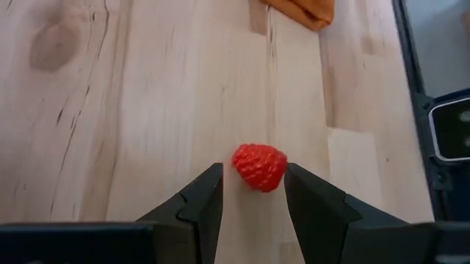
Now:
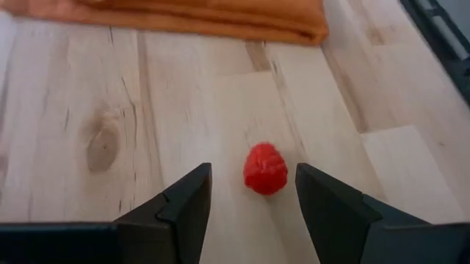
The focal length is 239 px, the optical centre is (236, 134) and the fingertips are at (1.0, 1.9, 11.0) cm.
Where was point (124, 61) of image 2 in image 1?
out of view
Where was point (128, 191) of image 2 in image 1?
[75, 102]
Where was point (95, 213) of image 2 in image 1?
[23, 116]
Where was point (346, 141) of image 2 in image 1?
[314, 130]
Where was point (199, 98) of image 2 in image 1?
[186, 35]
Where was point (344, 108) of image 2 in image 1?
[322, 99]
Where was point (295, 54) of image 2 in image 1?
[294, 30]
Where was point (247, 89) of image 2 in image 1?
[238, 45]
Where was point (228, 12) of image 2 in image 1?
out of view
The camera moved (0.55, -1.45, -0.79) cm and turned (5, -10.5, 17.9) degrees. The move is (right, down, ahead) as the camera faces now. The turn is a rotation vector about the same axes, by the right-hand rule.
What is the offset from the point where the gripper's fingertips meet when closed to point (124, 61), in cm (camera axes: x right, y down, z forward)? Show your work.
Match in image 1: out of view, so can't triangulate
Estimated depth ~ 15.6 cm
Right of the camera = (x - centre x) * depth / focal length = (124 - 236) * 15.6 / 239 = -7.3 cm
Down from the camera = (y - centre y) * depth / focal length = (61 - 134) * 15.6 / 239 = -4.8 cm
Offset = (right, down, depth) - fingertips = (-7.3, -4.8, 15.6) - (1.0, 1.9, 11.0) = (-8.3, -6.7, 4.6) cm
Between the fingers? no
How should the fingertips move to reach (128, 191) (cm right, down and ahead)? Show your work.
Match in image 1: (75, 102)
Lens distortion: small
Corrected for the turn = (75, 102) rotated by (-5, 10.5, -17.9) degrees = (133, 164)
Disparity in y = 164 - 191 = -27 px
Pixels from centre = 164 - 134 = 30 px
Depth = (focal length * move down - pixels from centre * move ahead) / disparity = (239 * (-1.45) - 30 * (-0.79)) / (-27) = (-346.55 - (-23.7)) / (-27) = -322.85 / (-27) = 12.0 cm
Right of the camera = (x - centre x) * depth / focal length = (128 - 236) * 12.0 / 239 = -5.4 cm
Down from the camera = (y - centre y) * depth / focal length = (191 - 134) * 12.0 / 239 = 2.9 cm
Offset = (right, down, depth) - fingertips = (-5.4, 2.9, 12.0) - (1.0, 1.9, 11.0) = (-6.4, 1.0, 1.0) cm
Between the fingers? no
